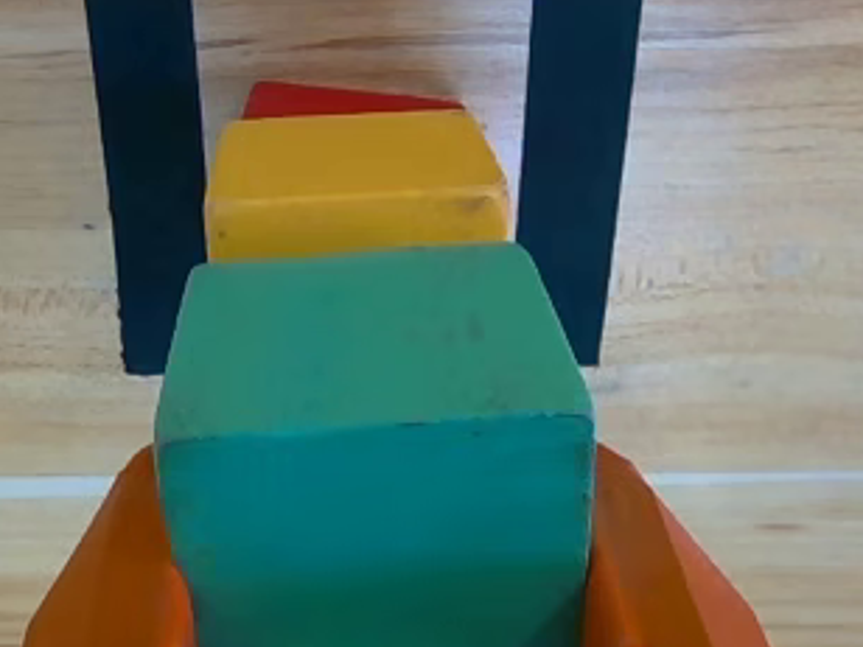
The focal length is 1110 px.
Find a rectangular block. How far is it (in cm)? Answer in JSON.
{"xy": [376, 415], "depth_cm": 10.6}
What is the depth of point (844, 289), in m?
0.226
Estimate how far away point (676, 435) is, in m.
0.245
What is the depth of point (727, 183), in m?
0.216
